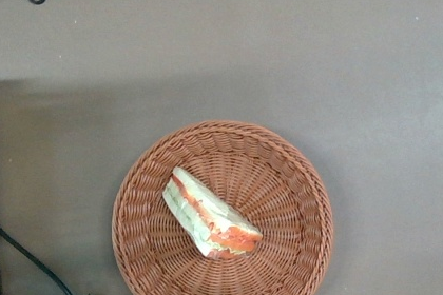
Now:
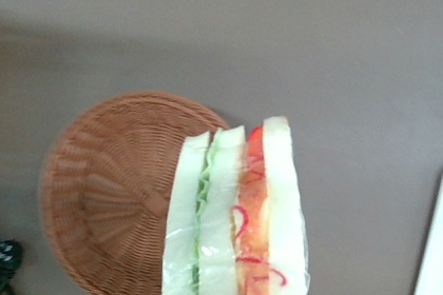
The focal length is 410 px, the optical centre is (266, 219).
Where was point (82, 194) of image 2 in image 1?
[150, 235]
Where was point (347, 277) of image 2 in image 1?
[417, 259]
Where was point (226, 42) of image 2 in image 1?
[258, 63]
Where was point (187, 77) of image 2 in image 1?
[227, 103]
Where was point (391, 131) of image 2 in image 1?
[429, 111]
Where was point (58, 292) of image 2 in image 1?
out of view
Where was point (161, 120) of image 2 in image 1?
[214, 148]
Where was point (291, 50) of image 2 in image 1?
[320, 56]
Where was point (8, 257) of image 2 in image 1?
out of view
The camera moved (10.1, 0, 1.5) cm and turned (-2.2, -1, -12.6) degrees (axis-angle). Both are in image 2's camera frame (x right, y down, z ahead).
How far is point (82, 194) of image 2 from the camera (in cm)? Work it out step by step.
Match in image 1: (150, 235)
Lens distortion: small
With the camera's turn undone = (150, 235) rotated by (2.2, 1, 12.6) degrees = (159, 195)
Parallax in x = 159 − 82 = 77 px
Pixels from centre = 159 − 266 = -107 px
Depth = (focal length × move right − pixels from centre × move ahead) / parallax = (410 × 10.1 − (-107) × 1.5) / 77 = (4141 − (-160.5)) / 77 = 4301.5 / 77 = 55.9 cm
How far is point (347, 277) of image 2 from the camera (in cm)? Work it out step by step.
Match in image 1: (417, 259)
Lens distortion: small
With the camera's turn undone = (417, 259) rotated by (2.2, 1, 12.6) degrees = (414, 276)
Parallax in x = 414 − 347 = 67 px
Pixels from centre = 414 − 266 = 148 px
Depth = (focal length × move right − pixels from centre × move ahead) / parallax = (410 × 10.1 − 148 × 1.5) / 67 = (4141 − 222) / 67 = 3919 / 67 = 58.5 cm
